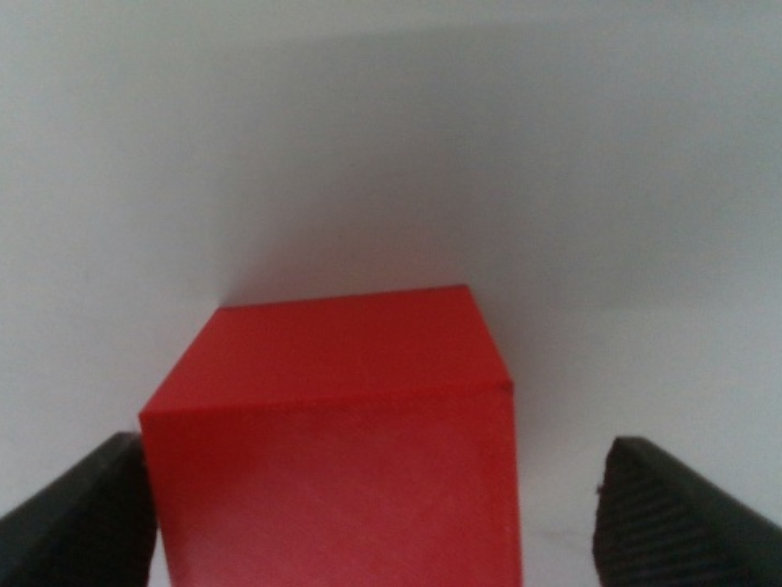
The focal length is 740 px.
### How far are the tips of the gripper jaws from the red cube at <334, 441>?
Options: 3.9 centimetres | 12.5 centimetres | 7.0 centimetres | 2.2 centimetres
2.2 centimetres

